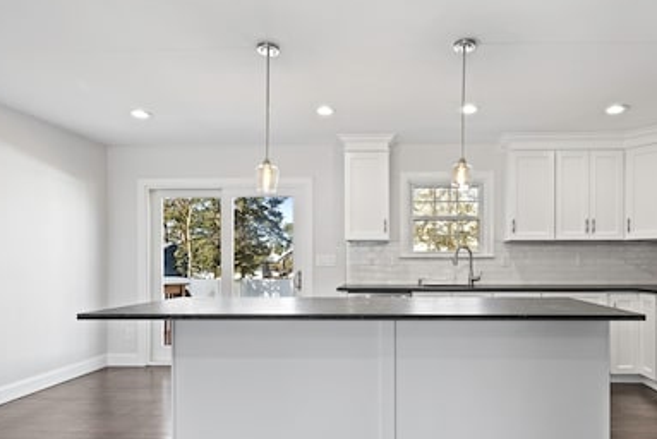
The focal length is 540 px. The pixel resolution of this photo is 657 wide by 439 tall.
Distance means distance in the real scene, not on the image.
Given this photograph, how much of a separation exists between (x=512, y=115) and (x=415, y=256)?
1.78 m

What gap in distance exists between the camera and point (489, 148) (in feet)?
18.5

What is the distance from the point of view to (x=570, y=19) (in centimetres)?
279

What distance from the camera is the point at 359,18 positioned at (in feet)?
9.51

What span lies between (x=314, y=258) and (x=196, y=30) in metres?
3.13

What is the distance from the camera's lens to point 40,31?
3295 mm

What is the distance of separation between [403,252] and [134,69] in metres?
3.08

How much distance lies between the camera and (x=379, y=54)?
3362mm

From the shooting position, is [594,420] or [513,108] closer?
[594,420]

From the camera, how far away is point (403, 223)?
18.8 feet

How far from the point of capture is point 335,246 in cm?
585

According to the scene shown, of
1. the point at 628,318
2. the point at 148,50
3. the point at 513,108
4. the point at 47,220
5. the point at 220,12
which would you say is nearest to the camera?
the point at 628,318

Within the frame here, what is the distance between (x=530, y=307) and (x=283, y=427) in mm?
1532

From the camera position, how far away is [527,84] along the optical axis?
12.5 ft

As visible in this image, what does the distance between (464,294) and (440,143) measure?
1.73 metres

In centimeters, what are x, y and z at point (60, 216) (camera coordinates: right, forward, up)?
(-252, 551, 0)

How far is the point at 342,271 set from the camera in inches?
230

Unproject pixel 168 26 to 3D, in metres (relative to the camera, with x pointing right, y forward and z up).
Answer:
(-0.84, 3.13, 1.03)

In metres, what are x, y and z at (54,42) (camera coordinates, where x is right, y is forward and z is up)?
(-1.57, 3.44, 1.02)

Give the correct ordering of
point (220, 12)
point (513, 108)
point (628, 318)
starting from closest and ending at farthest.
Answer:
1. point (628, 318)
2. point (220, 12)
3. point (513, 108)

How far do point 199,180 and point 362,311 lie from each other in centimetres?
381

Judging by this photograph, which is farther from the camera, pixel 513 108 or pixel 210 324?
pixel 513 108

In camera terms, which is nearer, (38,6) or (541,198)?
(38,6)
